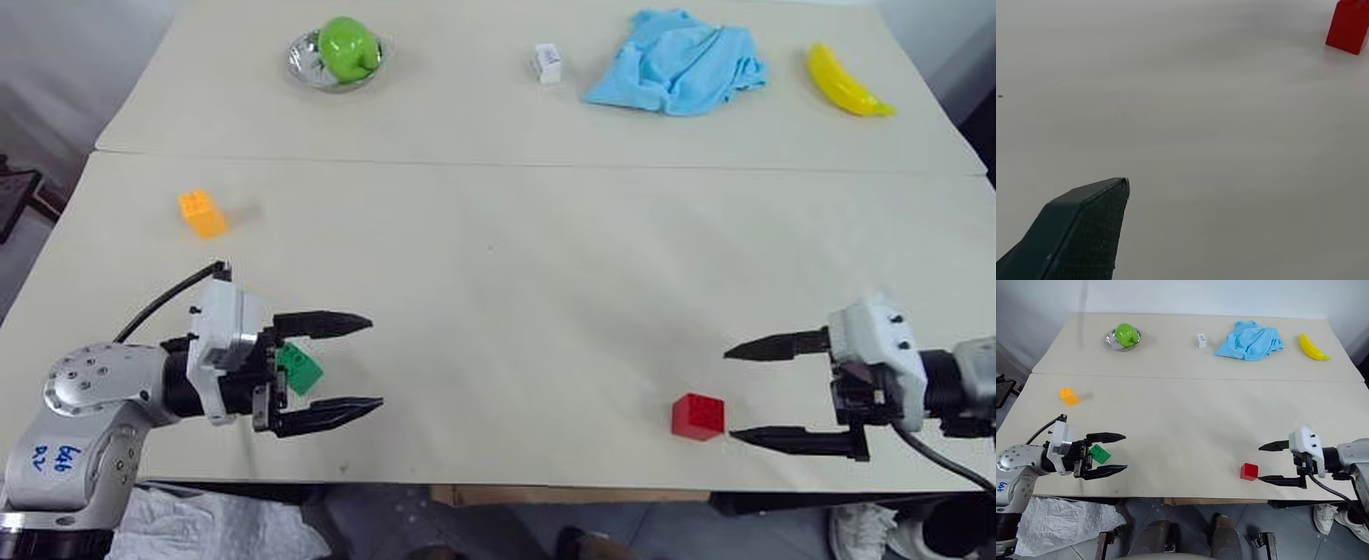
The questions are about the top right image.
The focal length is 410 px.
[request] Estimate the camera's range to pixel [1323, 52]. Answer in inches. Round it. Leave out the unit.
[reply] 13
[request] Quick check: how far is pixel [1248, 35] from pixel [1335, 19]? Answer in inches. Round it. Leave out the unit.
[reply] 3
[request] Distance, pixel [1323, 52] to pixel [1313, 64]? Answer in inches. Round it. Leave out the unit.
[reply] 1
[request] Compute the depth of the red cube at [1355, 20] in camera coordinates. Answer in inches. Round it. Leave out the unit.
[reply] 13
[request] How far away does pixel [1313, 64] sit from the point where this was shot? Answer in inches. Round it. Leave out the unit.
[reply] 12
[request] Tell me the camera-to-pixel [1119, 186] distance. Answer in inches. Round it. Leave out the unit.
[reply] 4
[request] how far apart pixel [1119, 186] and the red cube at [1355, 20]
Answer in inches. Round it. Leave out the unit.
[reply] 11
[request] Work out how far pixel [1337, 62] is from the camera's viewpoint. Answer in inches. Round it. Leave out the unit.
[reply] 12
